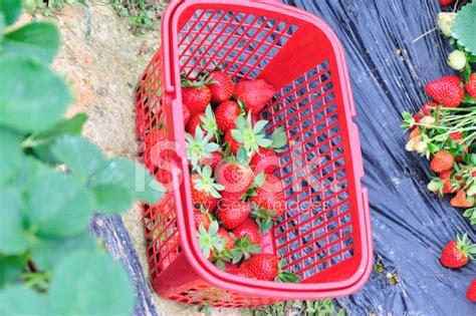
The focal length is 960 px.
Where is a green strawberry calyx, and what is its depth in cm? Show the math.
Position in the image: (251, 134)
Opposite edges: (236, 118), (264, 147)
Size in pixels = sqrt((264 - 236)^2 + (147 - 118)^2) = 40 px
Physical size: about 3.9 cm
Depth = focal length * physical size / size in pixels = 960 * 3.9 / 40 = 93.6 cm
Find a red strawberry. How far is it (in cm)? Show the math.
Position in the image: (205, 189)
Opposite edges: (199, 168), (209, 211)
Size in pixels = sqrt((209 - 199)^2 + (211 - 168)^2) = 44 px
Physical size: about 4.1 cm
Depth = focal length * physical size / size in pixels = 960 * 4.1 / 44 = 89.5 cm
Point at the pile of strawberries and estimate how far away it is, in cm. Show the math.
Position in the image: (234, 172)
Opposite edges: (218, 69), (248, 276)
Size in pixels = sqrt((248 - 218)^2 + (276 - 69)^2) = 209 px
Physical size: about 20.2 cm
Depth = focal length * physical size / size in pixels = 960 * 20.2 / 209 = 92.8 cm
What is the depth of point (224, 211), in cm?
91.9
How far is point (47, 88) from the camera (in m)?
0.482
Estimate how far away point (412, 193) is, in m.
1.031
